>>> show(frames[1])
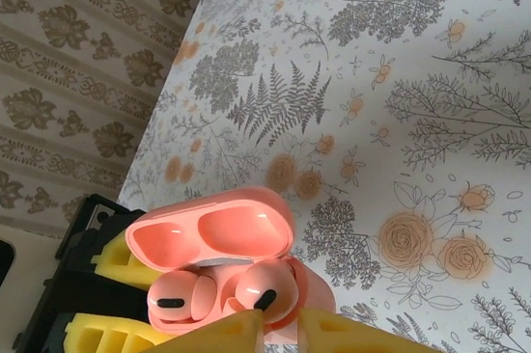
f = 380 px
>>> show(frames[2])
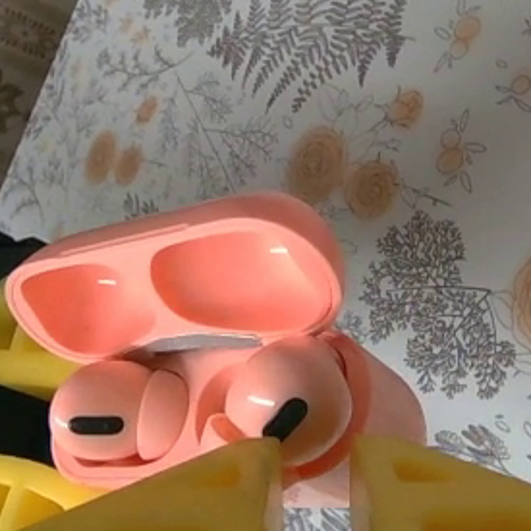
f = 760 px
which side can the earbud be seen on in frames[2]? Left.
